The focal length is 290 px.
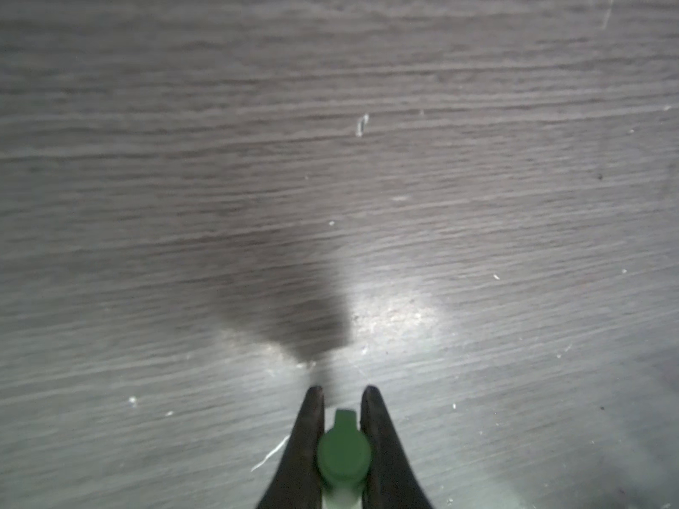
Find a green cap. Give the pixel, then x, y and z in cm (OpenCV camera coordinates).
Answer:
(344, 454), at (0.1, 4.5, 7.1)

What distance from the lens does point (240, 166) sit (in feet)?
0.256

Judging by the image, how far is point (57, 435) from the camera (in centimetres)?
9.8

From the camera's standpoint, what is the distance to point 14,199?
0.231ft

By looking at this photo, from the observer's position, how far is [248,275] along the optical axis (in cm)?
9.0

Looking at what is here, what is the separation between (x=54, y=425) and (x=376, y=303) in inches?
4.46

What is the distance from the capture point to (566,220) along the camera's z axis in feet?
0.357

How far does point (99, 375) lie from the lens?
3.65 inches

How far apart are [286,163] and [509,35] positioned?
0.239 ft

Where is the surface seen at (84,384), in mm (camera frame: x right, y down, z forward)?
(-81, 39, 93)

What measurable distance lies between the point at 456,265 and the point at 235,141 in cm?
8.4

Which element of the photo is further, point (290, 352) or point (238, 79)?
point (290, 352)

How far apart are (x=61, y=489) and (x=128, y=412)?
4.0 centimetres

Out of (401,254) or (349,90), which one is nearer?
(349,90)

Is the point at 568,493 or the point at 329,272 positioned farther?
the point at 568,493

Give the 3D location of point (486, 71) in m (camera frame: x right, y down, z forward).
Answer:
(0.044, -0.051, 0.082)

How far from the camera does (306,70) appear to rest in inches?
2.86

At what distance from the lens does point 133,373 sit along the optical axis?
0.311 feet
